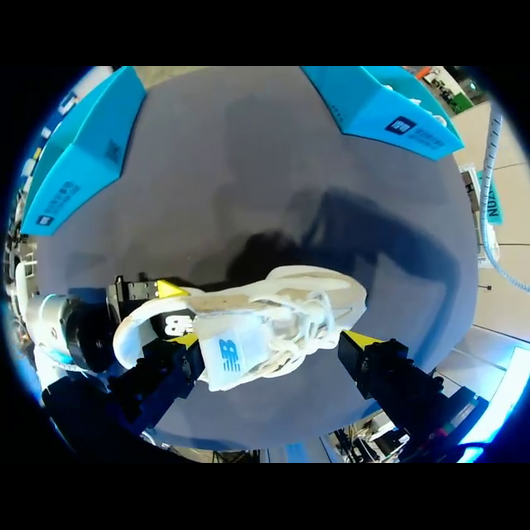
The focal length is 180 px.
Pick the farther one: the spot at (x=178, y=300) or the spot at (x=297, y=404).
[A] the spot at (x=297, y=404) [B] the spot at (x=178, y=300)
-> [A]
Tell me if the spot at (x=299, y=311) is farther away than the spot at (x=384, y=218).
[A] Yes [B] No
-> [B]
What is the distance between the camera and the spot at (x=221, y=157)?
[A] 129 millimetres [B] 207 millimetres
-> [B]
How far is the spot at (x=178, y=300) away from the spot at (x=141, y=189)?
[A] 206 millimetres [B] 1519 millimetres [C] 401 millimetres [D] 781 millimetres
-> [A]
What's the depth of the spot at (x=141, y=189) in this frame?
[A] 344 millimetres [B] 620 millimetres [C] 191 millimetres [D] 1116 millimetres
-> [C]
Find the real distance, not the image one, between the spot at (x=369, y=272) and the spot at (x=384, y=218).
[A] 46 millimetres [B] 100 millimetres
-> [B]
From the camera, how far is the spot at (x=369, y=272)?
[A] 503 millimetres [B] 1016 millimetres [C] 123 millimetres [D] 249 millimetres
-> [D]
